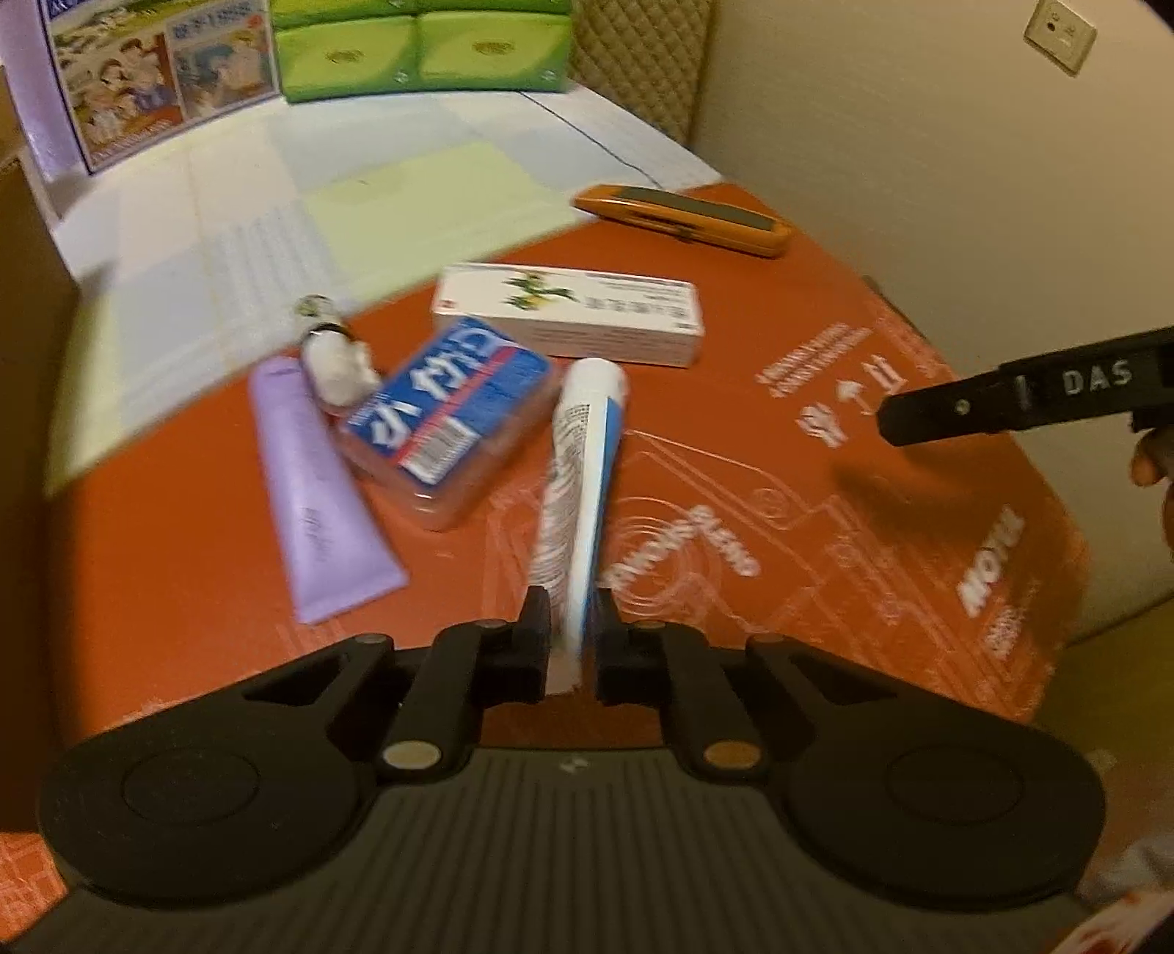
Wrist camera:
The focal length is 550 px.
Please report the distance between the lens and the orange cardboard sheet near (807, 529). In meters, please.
About 0.233 m.

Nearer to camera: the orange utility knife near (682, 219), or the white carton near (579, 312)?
The white carton.

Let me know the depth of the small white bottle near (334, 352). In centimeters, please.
About 20.7 cm.

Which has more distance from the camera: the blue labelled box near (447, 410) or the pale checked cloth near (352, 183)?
The pale checked cloth.

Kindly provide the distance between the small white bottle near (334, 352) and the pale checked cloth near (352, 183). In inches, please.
About 7.7 in.

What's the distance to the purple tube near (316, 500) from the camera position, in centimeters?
About 19.6 cm.

